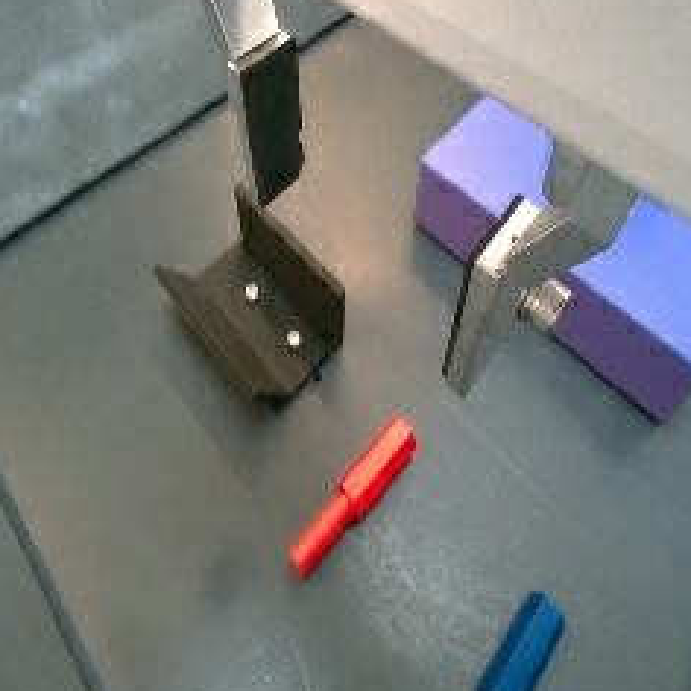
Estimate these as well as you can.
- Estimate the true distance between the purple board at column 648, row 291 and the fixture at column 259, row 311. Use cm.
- about 28.4 cm
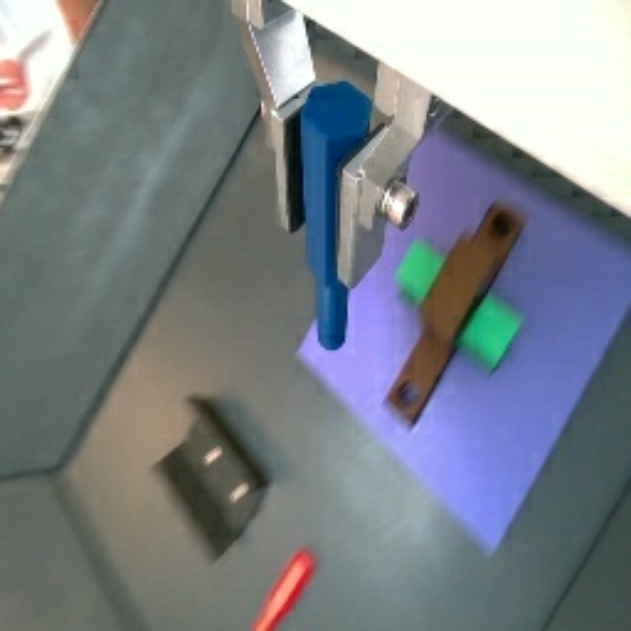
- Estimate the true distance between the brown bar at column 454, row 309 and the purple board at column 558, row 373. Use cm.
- about 12.0 cm
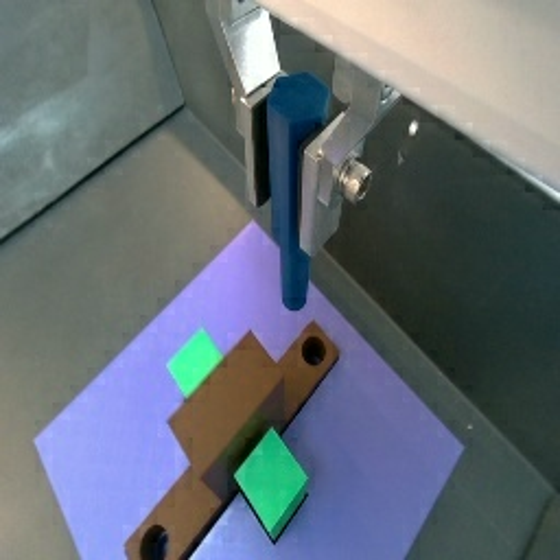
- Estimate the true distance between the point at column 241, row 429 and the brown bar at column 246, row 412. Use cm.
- about 0.7 cm
